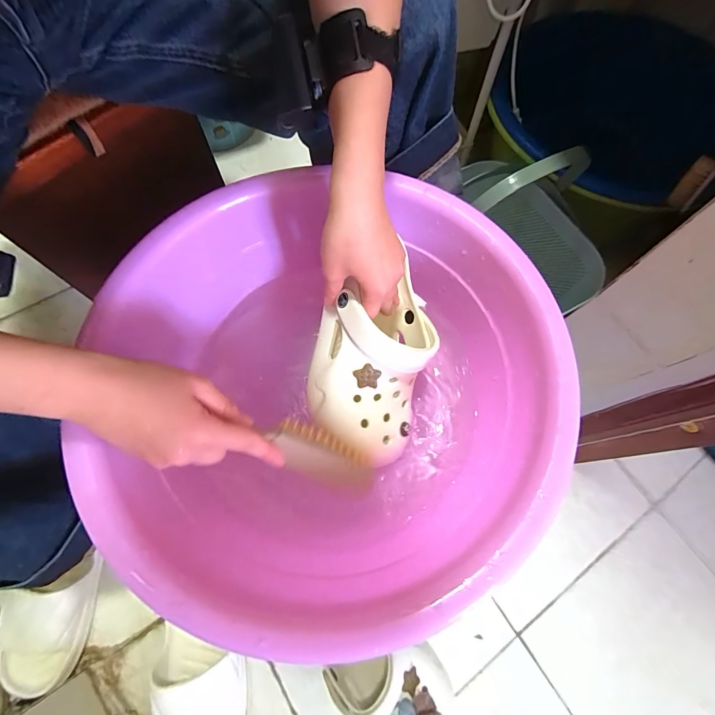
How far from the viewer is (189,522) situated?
30.4 cm

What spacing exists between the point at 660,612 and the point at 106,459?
73.2 centimetres

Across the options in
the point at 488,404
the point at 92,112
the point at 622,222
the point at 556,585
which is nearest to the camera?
the point at 488,404

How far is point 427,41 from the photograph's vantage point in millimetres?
314

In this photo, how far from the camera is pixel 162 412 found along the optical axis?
257 mm

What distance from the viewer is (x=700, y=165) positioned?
42.0 centimetres

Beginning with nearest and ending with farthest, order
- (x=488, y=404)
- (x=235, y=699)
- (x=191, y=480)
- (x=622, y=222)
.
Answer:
1. (x=191, y=480)
2. (x=488, y=404)
3. (x=235, y=699)
4. (x=622, y=222)

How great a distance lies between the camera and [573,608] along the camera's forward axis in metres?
0.533

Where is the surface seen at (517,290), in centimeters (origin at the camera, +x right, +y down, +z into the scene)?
(15.0, -6.4, 33.1)

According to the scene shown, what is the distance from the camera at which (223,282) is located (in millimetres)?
408

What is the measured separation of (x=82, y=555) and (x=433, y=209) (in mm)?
523

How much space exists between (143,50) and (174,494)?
0.420 metres

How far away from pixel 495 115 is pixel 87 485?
2.384ft

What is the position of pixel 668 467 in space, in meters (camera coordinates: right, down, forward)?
(0.495, 0.173, 0.565)

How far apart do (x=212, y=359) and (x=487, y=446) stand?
0.321m

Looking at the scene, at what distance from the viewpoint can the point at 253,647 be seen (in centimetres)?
22.6

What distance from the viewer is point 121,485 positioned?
0.273 metres

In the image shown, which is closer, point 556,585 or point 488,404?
point 488,404

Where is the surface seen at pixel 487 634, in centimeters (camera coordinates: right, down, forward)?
(18.7, 39.4, 52.2)

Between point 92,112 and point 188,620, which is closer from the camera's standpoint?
point 188,620

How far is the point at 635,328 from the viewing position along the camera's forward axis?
0.375 metres

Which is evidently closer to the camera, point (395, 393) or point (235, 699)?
point (395, 393)

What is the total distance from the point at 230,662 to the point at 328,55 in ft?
2.182
